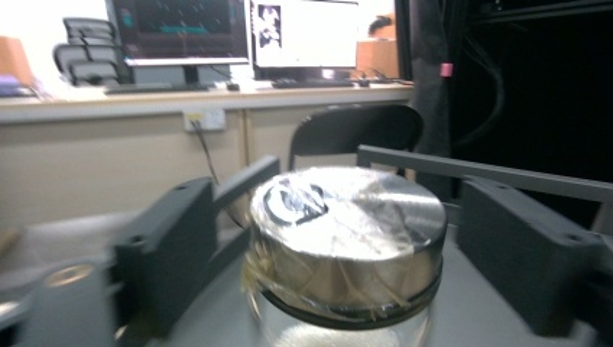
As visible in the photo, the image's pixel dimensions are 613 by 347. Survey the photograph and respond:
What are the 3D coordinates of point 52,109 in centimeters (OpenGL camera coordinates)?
(-96.5, 24.7, -118.5)

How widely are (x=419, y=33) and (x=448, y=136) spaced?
480 millimetres

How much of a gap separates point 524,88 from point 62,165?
75.13 inches

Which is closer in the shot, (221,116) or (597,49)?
(597,49)

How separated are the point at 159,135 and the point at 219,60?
0.57m

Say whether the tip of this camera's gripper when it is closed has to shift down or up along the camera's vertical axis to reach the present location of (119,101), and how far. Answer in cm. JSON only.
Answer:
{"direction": "up", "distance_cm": 30.1}

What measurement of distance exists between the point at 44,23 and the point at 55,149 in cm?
233.6

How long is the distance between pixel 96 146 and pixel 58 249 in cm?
46.9

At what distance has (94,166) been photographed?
1317 millimetres

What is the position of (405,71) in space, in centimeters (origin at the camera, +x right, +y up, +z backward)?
(56.5, 58.4, -178.5)

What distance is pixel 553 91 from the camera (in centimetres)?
118.3

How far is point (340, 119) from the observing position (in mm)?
967

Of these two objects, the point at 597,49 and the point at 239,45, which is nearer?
the point at 597,49

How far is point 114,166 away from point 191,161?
0.32 meters

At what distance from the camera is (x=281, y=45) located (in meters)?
1.73

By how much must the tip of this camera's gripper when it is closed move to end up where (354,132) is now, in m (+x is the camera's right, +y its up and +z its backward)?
(0.146, 0.141, -0.894)

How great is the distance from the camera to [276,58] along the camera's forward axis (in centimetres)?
174.0

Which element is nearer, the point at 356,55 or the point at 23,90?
the point at 23,90

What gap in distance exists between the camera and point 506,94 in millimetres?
1331

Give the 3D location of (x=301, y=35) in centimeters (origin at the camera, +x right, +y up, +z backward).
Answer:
(-2.7, 76.7, -173.3)

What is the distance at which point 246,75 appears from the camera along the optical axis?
1.85m

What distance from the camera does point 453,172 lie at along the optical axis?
285mm

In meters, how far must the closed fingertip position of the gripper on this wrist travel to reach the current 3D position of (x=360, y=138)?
0.93

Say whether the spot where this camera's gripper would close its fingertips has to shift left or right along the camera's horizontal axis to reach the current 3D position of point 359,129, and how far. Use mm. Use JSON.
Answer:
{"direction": "right", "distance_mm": 159}

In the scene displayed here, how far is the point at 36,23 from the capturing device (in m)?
2.73
